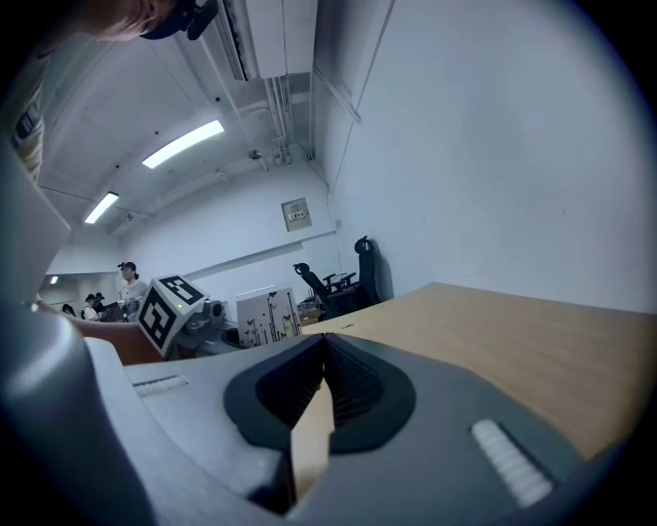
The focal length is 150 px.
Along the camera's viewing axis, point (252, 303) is 0.195 m out.
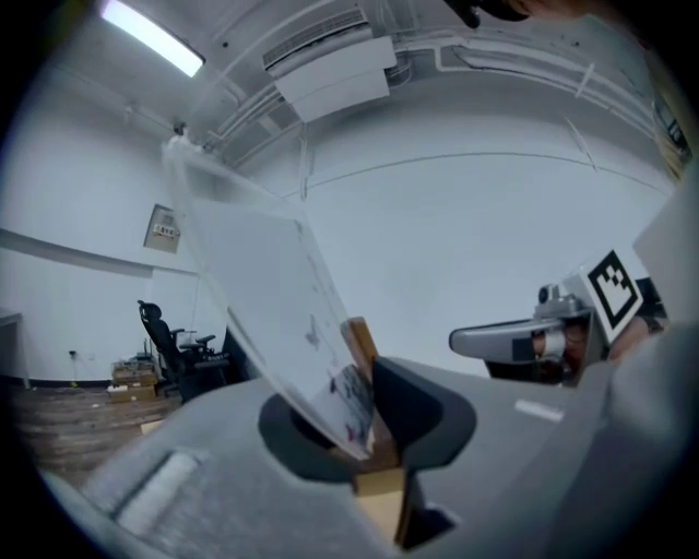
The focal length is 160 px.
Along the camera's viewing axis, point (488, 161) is 0.767 m out.
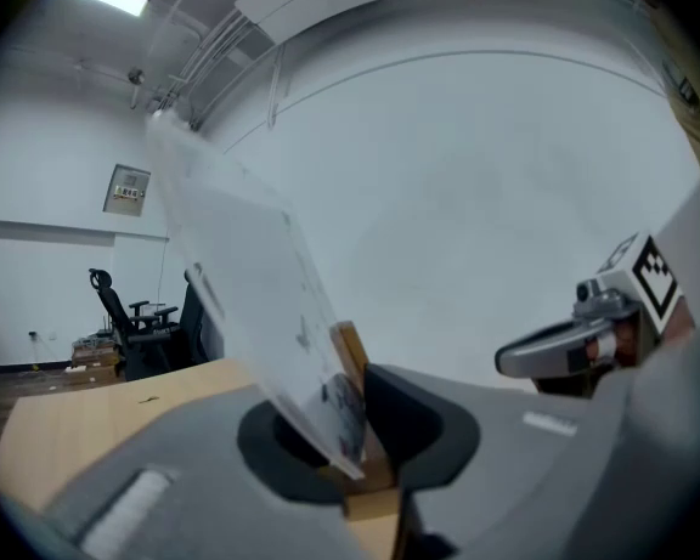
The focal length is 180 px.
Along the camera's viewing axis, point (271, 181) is 0.848 m out.
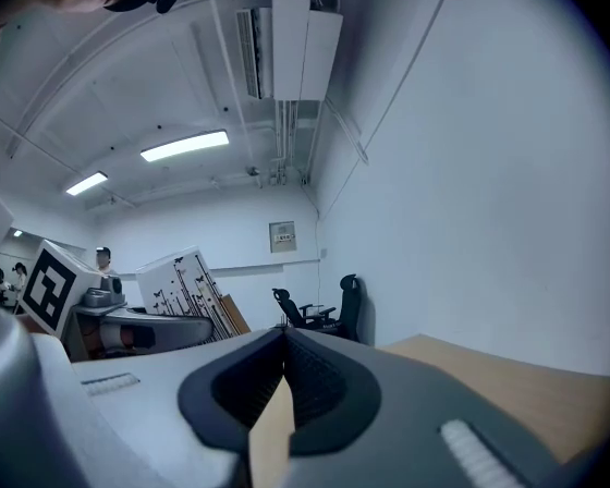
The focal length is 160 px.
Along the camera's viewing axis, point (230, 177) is 2.523 m out.
